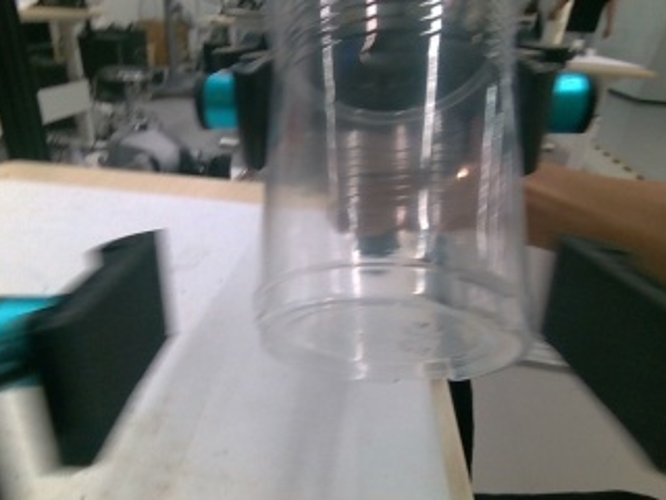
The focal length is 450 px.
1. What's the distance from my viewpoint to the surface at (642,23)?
161.9 inches
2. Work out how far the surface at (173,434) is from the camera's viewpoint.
9.8 inches
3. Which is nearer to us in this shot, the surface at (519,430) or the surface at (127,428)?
the surface at (127,428)
